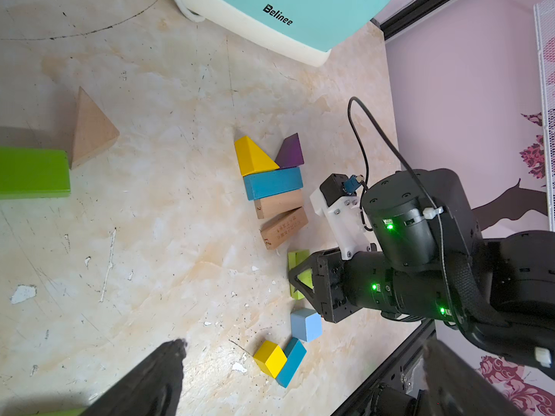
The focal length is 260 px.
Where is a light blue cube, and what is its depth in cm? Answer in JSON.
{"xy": [305, 318], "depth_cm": 33.7}
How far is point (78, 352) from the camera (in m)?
0.201
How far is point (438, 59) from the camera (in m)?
0.635
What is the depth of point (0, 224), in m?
0.180
